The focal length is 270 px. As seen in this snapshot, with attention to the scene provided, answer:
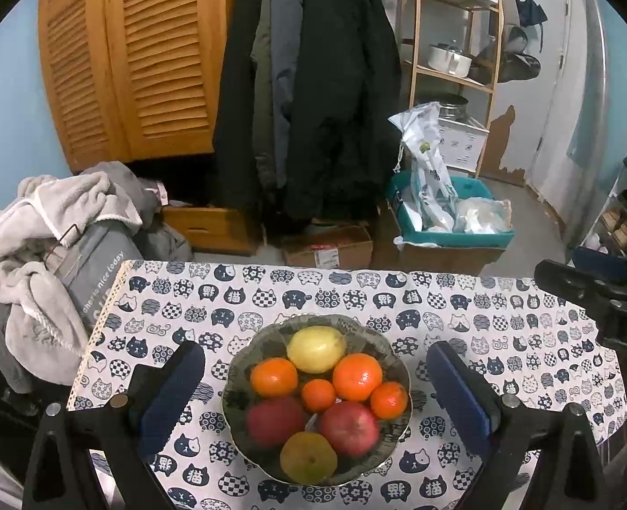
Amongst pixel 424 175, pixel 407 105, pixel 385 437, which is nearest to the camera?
pixel 385 437

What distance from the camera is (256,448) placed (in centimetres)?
25.8

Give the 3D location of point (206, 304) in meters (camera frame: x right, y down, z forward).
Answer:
(-0.186, 0.086, 0.442)

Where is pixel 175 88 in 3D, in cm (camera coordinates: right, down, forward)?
(-37.2, -45.3, 56.7)

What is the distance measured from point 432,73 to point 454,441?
904 mm

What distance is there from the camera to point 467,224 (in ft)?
2.14

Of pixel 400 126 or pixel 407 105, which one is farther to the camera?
pixel 407 105

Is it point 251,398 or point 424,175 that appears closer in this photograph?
point 251,398

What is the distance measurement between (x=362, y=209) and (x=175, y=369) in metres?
0.86

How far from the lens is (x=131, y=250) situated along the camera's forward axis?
0.52 m

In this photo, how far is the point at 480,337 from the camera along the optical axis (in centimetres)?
40.1

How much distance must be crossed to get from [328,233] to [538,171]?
175.7cm

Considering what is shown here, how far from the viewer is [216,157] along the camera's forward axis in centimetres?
65.2

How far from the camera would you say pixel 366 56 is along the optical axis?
0.50 metres

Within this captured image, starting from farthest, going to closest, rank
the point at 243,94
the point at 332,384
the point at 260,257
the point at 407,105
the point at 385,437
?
the point at 260,257, the point at 407,105, the point at 243,94, the point at 332,384, the point at 385,437

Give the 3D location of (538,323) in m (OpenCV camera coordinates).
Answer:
(0.472, 0.139, 0.413)

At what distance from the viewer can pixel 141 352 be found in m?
0.36

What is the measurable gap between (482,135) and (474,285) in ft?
1.85

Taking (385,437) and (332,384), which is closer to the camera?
(385,437)

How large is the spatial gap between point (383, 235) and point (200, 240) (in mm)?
648

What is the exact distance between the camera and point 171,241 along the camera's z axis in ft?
2.88

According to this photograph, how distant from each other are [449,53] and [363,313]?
2.689 feet

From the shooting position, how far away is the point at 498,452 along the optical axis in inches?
1.59
